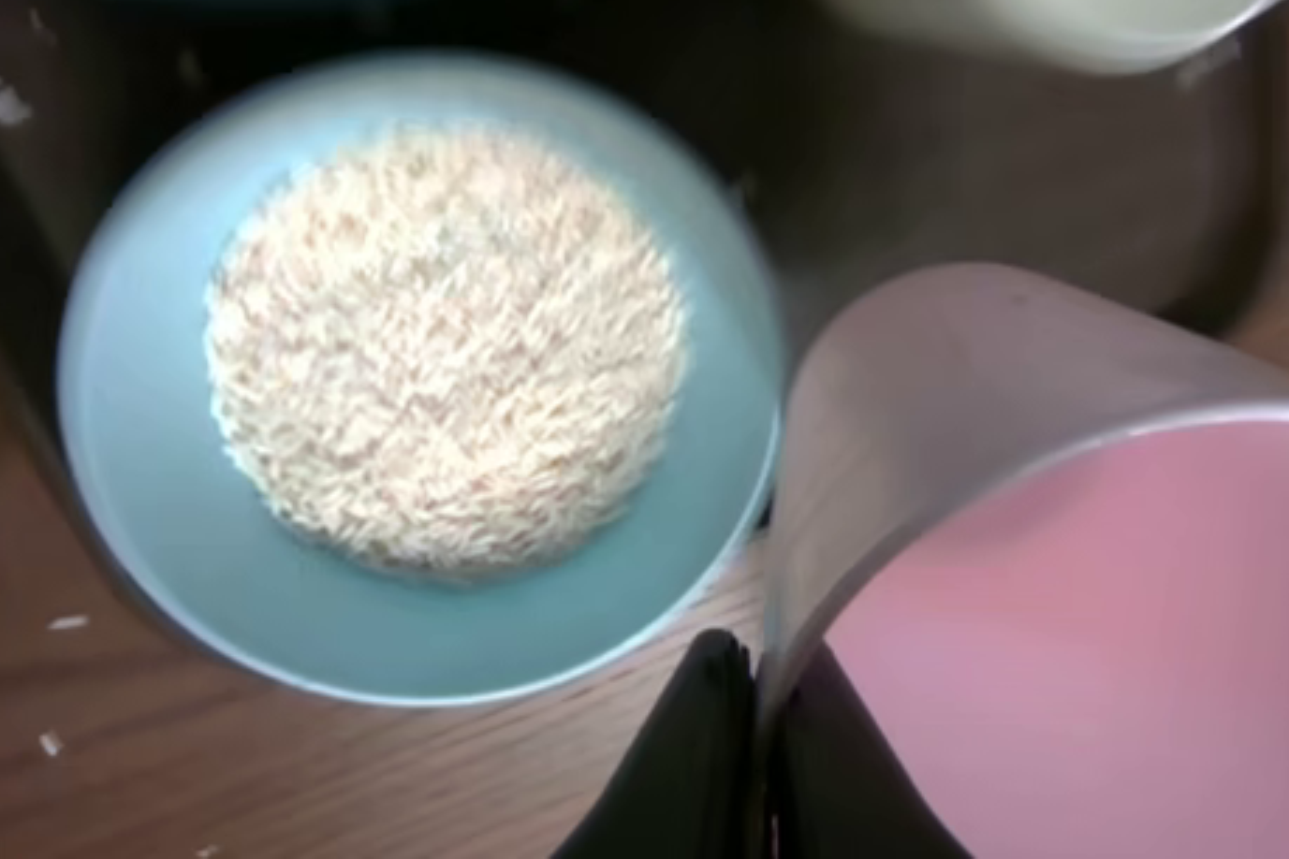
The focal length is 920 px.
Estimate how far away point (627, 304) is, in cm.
20.0
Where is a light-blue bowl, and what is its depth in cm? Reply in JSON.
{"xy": [369, 635], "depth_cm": 18.1}
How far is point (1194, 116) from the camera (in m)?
0.24
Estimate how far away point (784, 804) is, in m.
0.07
